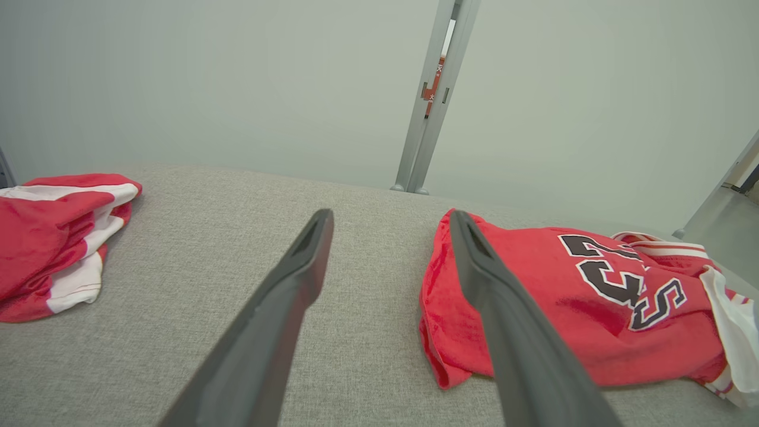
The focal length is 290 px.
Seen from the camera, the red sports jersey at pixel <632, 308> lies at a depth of 9 inches.
